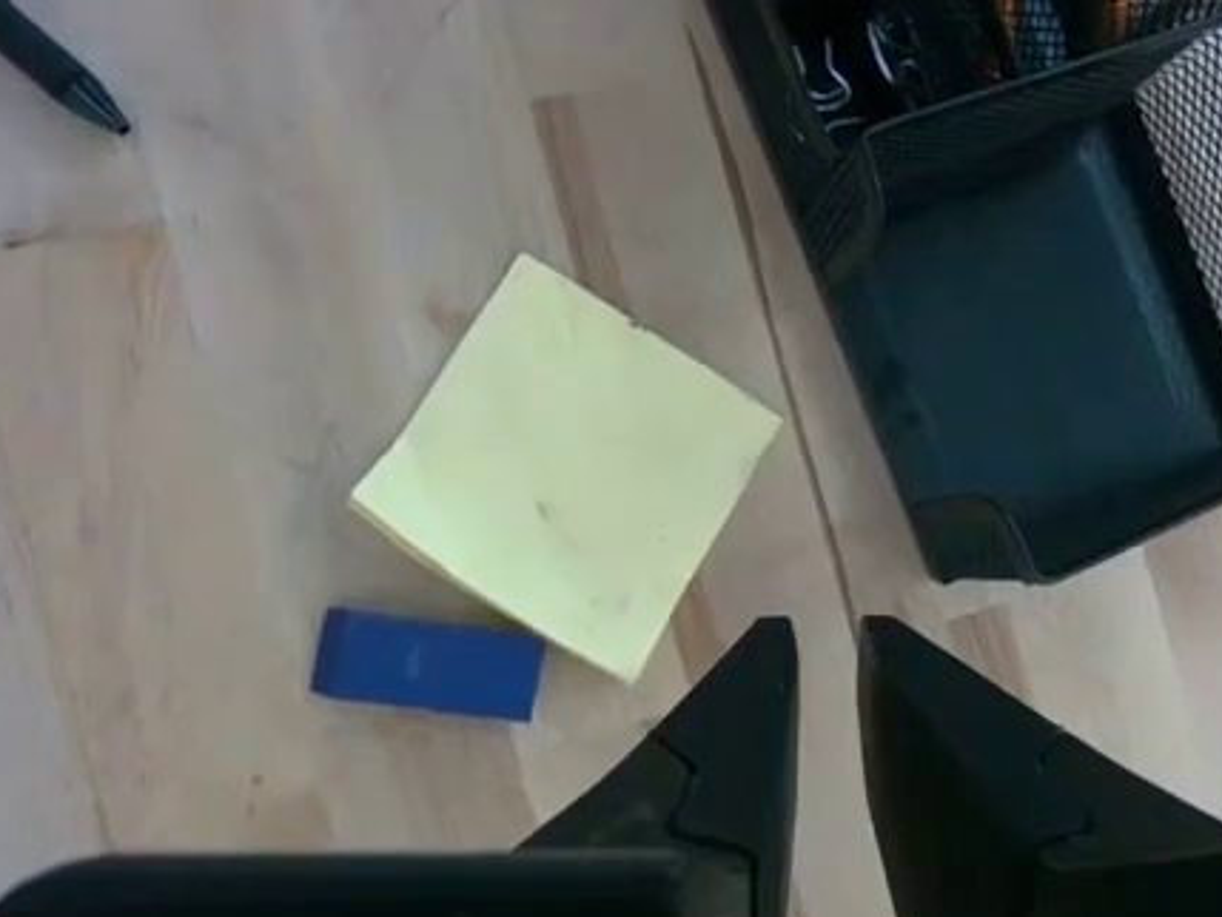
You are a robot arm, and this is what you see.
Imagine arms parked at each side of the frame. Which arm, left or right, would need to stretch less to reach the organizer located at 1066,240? right
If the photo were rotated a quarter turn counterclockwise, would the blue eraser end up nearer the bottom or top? bottom
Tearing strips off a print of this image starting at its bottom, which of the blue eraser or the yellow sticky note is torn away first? the blue eraser
